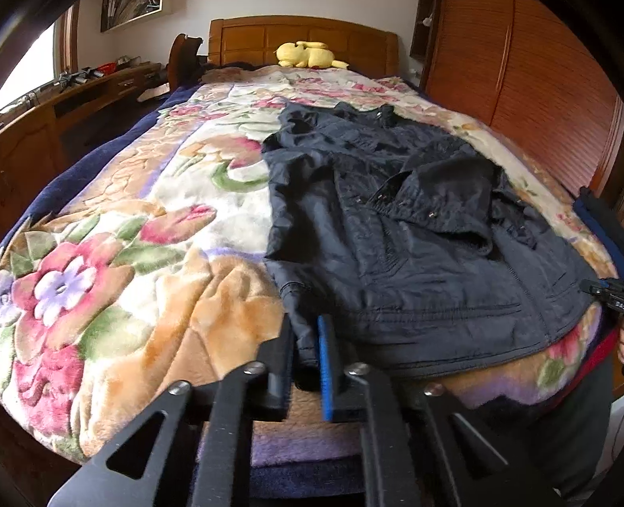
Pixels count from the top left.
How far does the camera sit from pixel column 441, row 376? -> 0.120 m.
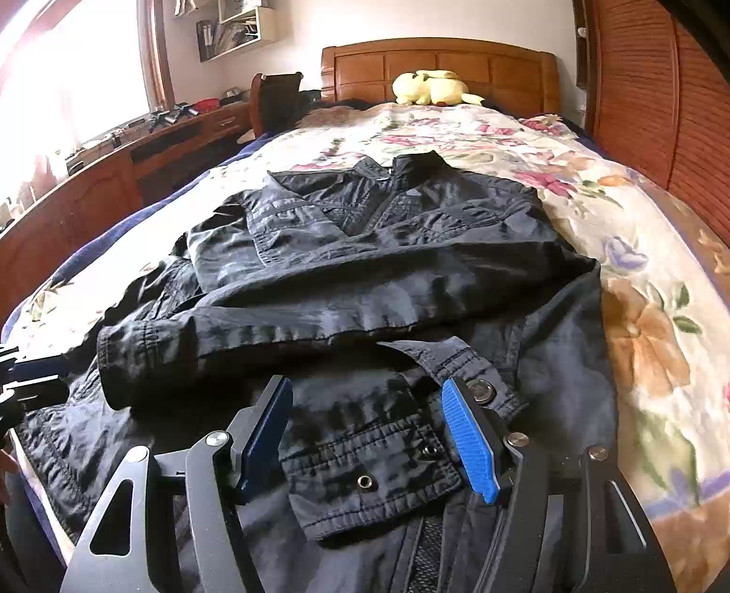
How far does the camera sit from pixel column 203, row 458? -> 0.061 m.
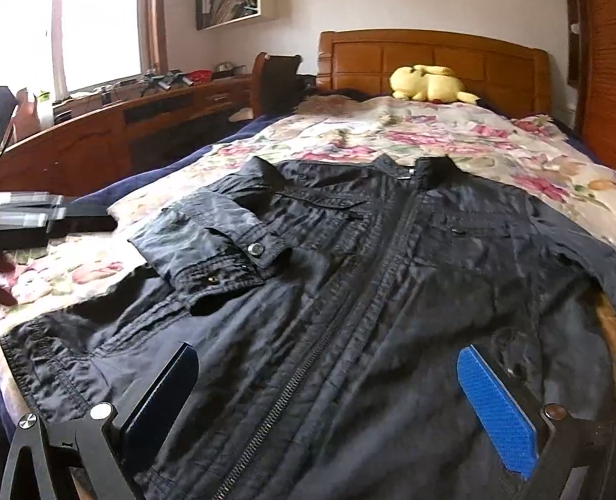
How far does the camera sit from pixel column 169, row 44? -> 1.653 m.
